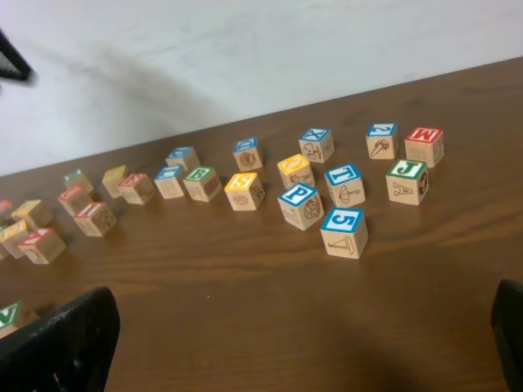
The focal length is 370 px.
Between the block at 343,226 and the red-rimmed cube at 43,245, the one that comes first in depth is the block.
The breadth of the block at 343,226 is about 38mm.
